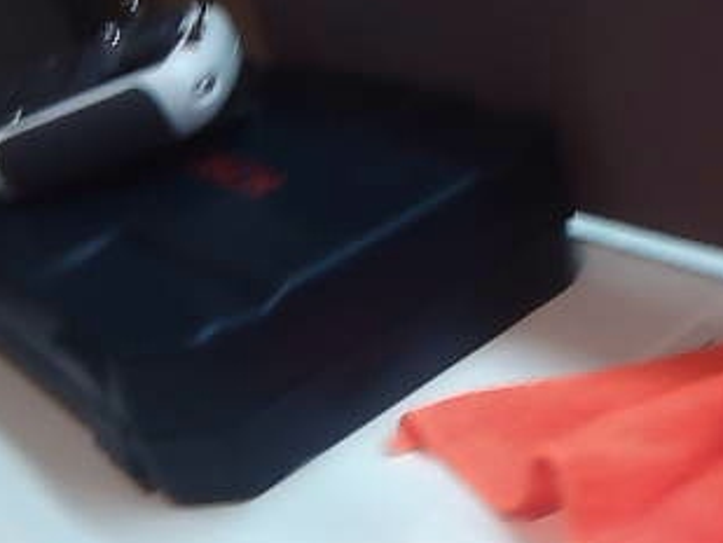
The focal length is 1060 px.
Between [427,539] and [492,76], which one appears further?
[492,76]

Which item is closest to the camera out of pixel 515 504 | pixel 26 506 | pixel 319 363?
pixel 515 504

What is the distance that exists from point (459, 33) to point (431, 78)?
45 millimetres

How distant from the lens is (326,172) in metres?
0.568

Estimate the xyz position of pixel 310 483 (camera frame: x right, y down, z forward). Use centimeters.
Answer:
(-2.4, 9.8, 48.7)

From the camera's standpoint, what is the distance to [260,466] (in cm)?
48.1

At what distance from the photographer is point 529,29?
1.847 feet

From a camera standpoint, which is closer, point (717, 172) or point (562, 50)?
point (717, 172)

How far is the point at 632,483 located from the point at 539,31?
0.838ft

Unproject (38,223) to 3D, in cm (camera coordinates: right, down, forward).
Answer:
(-17.8, -2.6, 59.4)

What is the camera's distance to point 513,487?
17.36 inches

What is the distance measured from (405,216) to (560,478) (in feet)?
0.524

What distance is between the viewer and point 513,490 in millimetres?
441

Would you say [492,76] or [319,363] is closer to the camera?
[319,363]

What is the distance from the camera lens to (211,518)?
0.481 m

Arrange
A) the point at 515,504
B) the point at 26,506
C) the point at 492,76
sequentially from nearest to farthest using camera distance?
the point at 515,504 → the point at 26,506 → the point at 492,76

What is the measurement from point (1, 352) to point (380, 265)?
0.272 metres

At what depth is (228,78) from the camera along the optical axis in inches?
24.76

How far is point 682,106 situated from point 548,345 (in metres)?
0.131

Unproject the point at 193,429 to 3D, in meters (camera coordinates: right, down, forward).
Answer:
(-0.074, 0.069, 0.464)

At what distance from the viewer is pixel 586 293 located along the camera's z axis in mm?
572

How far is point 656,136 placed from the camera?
1.736 feet

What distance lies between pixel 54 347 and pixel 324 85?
26.8 cm
